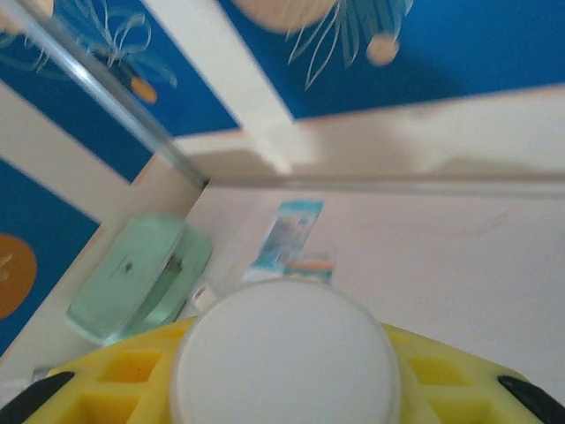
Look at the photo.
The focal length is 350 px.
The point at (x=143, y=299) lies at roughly 580 millimeters from the camera.
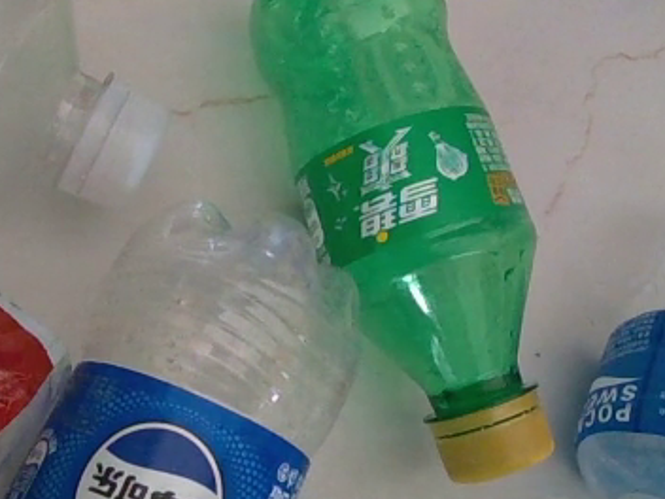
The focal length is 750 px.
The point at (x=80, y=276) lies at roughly 200 millimeters from the camera.
